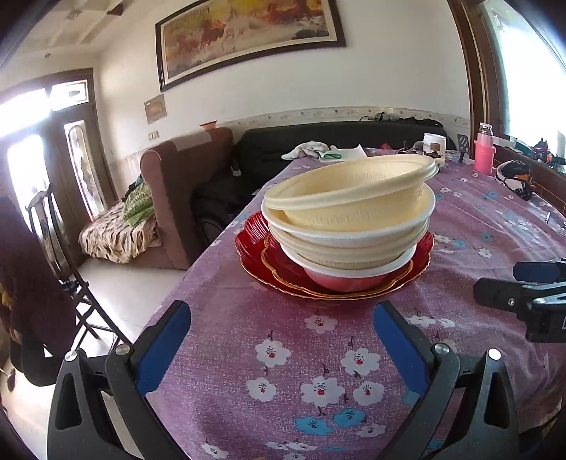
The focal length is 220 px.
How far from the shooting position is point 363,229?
0.414 ft

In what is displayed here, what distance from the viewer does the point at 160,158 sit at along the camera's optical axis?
1066 mm

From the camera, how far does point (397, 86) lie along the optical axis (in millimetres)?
1356

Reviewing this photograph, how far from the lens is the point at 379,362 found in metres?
0.12

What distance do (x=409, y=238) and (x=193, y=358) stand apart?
18.6cm

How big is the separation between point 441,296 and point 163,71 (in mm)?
2794

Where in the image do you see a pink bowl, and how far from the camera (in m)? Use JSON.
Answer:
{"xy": [345, 281], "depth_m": 0.160}

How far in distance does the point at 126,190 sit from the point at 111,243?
4.863ft

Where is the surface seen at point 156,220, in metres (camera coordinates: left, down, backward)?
(0.862, -0.122, -1.319)

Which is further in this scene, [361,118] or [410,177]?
[361,118]

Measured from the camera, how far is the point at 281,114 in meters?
1.74

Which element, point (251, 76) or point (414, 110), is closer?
point (414, 110)

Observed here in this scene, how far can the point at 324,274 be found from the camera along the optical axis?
0.508 ft

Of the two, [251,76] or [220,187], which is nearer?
[220,187]

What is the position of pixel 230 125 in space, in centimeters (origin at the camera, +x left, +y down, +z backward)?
(50.7, -110.0, -187.6)

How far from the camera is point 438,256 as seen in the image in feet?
0.69

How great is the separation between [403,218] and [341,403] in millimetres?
126

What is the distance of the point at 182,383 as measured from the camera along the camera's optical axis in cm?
12.8
